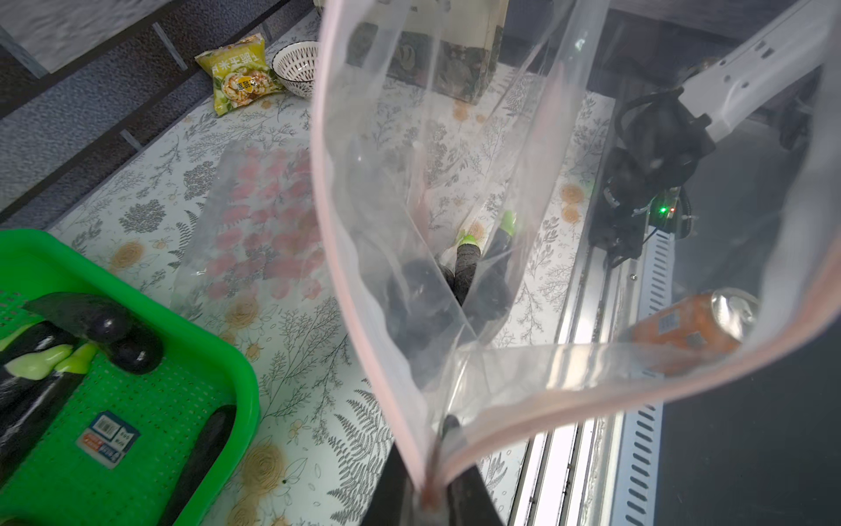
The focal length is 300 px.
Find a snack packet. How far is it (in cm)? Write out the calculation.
Location: (238, 70)
Opposite edges: (213, 83), (266, 62)
Apparent size = sqrt((266 - 213)^2 + (83 - 62)^2) = 57 px
Actual size: about 9.4 cm
Depth = focal length * actual size / apparent size = 300 * 9.4 / 57 = 49.5 cm
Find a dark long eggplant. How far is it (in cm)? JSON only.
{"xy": [92, 316], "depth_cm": 28.3}
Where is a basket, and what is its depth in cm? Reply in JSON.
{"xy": [121, 497], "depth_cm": 29.0}
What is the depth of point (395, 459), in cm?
7.4
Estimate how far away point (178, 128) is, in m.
0.52
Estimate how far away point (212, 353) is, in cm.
26.5
